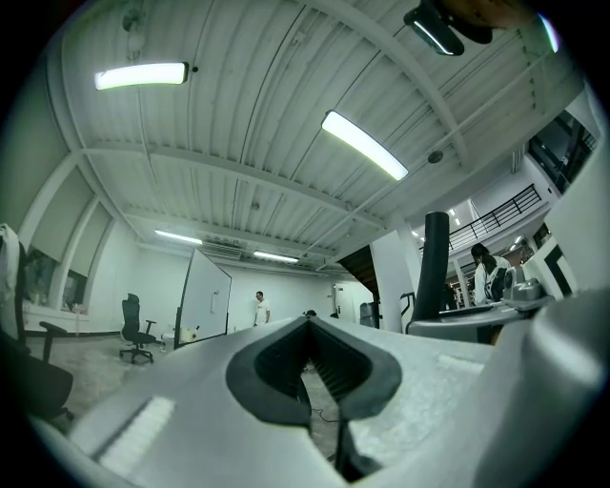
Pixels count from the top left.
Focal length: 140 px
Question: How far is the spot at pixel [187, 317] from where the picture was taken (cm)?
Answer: The depth is 92.3 cm.

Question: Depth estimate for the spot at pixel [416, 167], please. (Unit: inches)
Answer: I'd estimate 63.3 in.

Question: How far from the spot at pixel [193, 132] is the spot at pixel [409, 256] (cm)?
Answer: About 355.1 cm, straight-line.

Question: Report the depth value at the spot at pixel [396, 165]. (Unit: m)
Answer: 1.324 m.

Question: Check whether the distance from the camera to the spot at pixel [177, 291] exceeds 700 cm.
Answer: nope

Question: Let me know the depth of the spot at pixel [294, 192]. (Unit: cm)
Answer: Around 186.8 cm.

